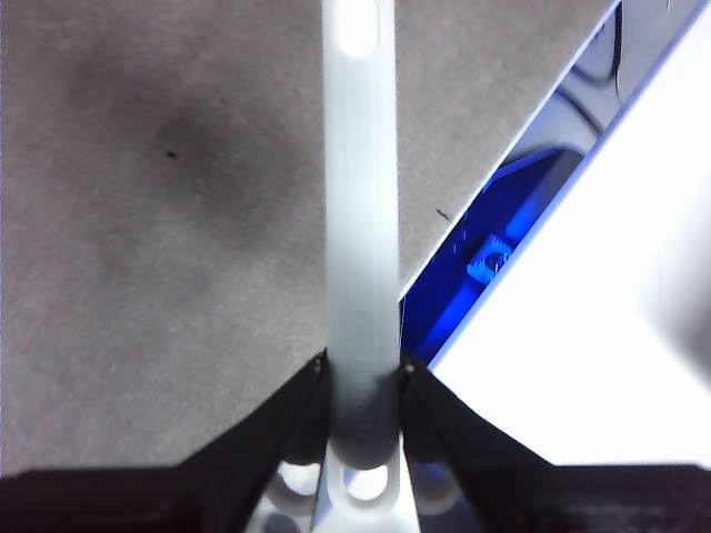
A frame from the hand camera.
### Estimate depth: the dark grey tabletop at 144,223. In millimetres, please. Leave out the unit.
284

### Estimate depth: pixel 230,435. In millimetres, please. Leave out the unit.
89

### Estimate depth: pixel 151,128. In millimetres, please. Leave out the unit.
285

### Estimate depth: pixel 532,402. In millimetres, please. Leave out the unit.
289

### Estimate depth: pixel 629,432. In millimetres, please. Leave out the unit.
291

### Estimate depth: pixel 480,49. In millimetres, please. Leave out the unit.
285

